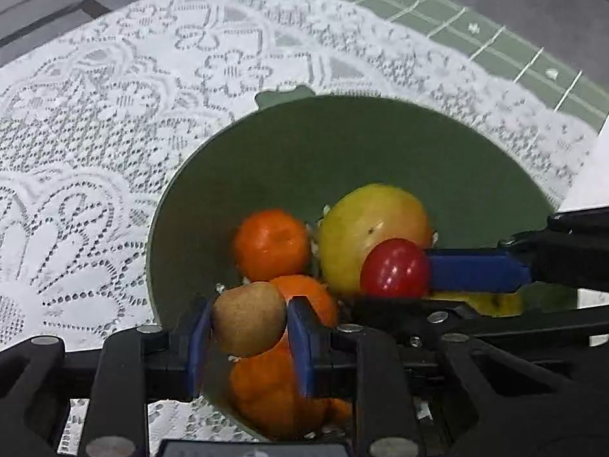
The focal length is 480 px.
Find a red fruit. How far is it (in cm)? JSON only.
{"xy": [397, 268], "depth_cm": 18.5}
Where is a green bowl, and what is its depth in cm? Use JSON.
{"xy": [307, 149], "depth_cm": 27.6}
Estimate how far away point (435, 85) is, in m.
0.400
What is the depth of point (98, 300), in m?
0.278
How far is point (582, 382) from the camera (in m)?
0.085
